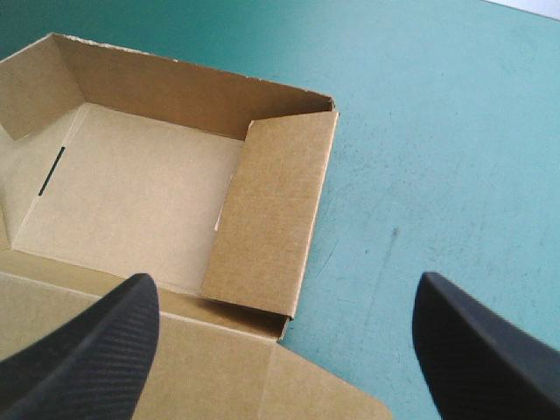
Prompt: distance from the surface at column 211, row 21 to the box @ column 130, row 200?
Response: ~10.0 in

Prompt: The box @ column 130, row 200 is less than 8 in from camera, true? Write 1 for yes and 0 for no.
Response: 0

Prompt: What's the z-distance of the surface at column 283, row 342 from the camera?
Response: ~15.8 in

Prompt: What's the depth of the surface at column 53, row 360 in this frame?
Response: ~3.0 in

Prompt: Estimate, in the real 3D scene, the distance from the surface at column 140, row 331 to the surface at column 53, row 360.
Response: ~1.2 in

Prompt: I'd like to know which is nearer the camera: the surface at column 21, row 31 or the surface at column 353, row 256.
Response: the surface at column 353, row 256

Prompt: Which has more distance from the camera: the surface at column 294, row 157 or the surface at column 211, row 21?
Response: the surface at column 211, row 21

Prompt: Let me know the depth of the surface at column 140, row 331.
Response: ~4.2 in

